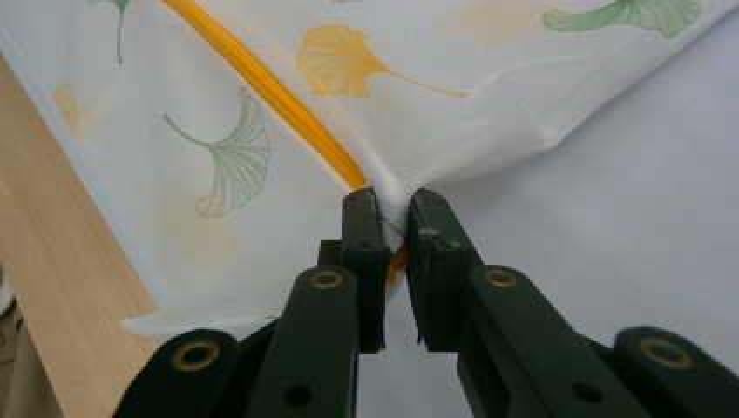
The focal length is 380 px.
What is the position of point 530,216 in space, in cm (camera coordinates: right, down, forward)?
(6.3, 0.3, 14.7)

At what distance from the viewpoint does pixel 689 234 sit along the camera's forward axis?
0.13 meters

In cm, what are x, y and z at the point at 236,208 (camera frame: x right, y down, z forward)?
(-6.1, 0.0, 17.5)

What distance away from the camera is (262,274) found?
164 mm

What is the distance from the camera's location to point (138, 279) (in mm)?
190

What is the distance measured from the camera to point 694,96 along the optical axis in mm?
149

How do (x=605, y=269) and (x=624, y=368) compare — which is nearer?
(x=624, y=368)

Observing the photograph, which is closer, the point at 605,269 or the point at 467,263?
the point at 467,263

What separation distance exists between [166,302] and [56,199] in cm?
10.6

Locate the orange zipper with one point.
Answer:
[264,89]

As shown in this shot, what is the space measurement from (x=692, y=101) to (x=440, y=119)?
0.10 meters

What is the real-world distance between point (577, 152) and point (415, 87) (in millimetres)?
72

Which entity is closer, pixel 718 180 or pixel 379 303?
pixel 379 303

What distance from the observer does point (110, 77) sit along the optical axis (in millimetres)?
226

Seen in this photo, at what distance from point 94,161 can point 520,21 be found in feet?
0.78

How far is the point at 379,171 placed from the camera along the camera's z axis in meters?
0.11

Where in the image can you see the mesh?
(396, 204)

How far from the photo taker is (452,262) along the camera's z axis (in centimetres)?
7.7

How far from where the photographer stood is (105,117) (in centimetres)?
22.0
